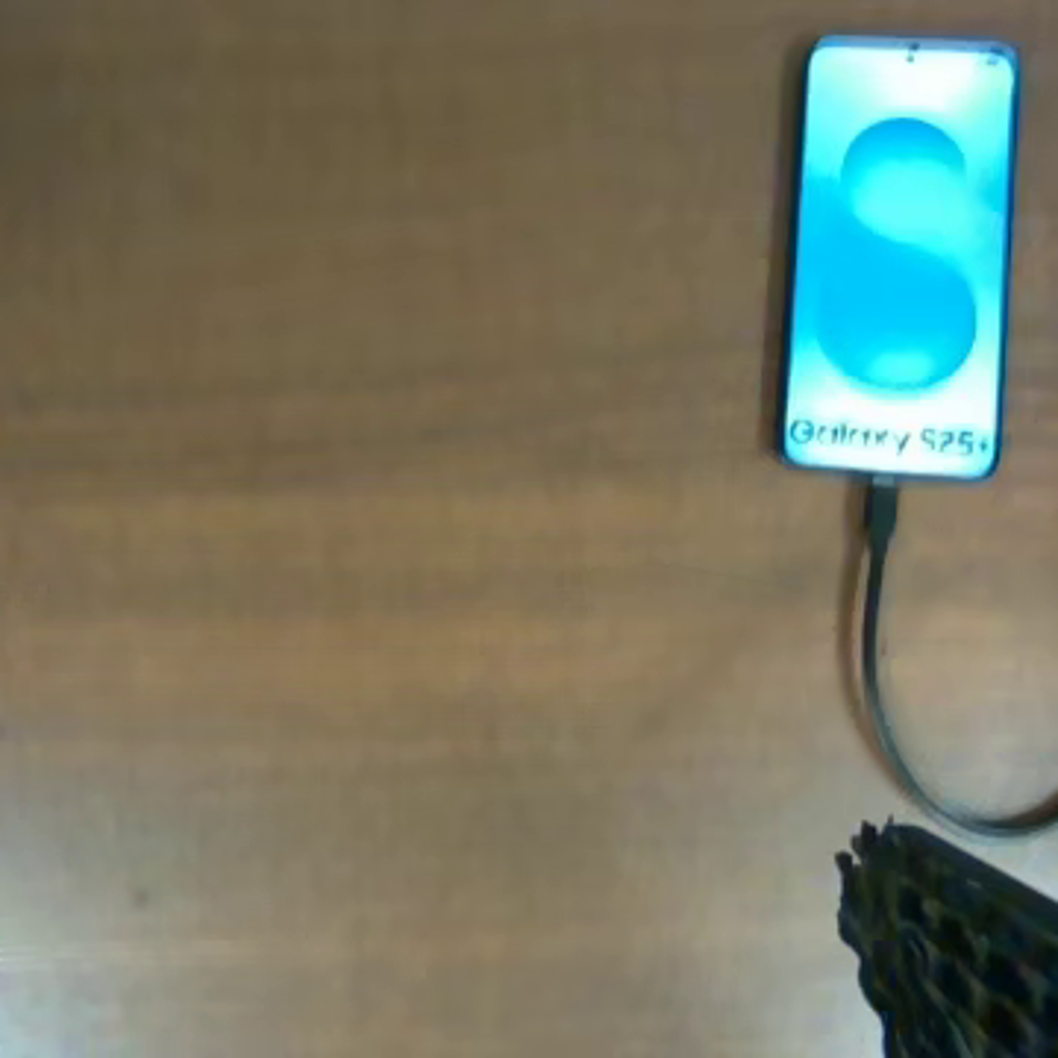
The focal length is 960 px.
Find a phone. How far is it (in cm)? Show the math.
Position in the image: (912, 101)
Edges: (794, 251), (1006, 262)
Span in the image = √((1006 − 794)² + (262 − 251)²) = 212 px
True span ≈ 7.4 cm
Distance from the camera = focal length × true span ÷ span in the image = 960 × 7.4 ÷ 212 = 33.5 cm
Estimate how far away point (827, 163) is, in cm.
34.3
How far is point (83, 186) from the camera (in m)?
0.366
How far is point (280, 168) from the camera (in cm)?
36.3
